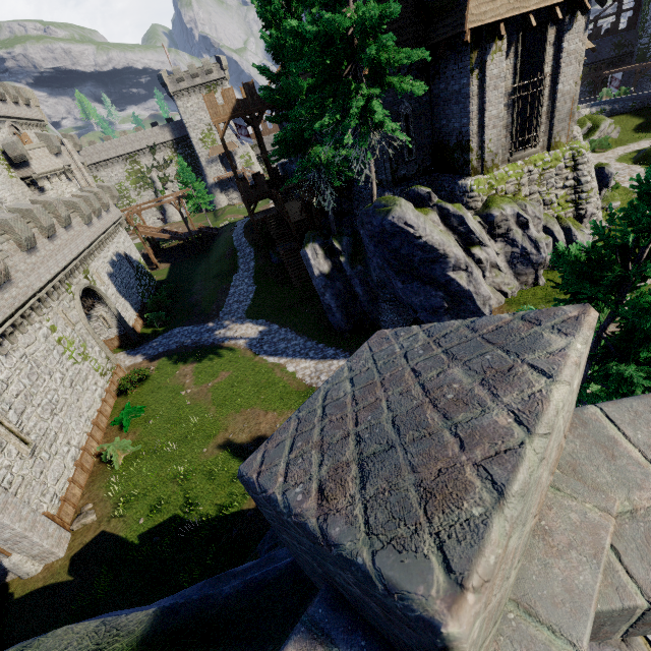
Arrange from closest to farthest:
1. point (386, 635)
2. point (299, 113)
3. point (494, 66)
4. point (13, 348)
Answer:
point (386, 635) → point (299, 113) → point (494, 66) → point (13, 348)

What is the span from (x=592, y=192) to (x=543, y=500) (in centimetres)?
2153

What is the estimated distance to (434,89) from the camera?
630 inches

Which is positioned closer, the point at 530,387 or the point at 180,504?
the point at 530,387

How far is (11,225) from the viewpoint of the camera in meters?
17.8

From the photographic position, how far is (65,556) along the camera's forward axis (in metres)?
13.9

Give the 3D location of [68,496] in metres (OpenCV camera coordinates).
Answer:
(-12.37, 8.25, 15.67)

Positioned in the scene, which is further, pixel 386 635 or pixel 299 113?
pixel 299 113

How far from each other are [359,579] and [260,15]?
2005 cm

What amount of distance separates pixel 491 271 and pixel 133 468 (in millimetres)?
20760

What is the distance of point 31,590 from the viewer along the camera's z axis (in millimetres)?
13055

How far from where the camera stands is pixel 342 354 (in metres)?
20.4

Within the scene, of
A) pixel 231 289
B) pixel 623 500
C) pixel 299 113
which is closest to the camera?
pixel 623 500

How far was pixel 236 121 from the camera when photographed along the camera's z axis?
110 ft

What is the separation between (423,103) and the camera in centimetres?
1652

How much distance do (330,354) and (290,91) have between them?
14.1 meters

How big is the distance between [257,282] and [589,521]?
102 ft

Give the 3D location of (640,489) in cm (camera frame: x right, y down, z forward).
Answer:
(159, 83, 164)

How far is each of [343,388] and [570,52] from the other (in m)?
20.5

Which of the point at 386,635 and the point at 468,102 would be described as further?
the point at 468,102

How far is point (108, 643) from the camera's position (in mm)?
2797

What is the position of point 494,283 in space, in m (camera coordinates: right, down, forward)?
(8.28, -2.06, 15.92)

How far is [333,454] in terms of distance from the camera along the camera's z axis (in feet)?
4.57
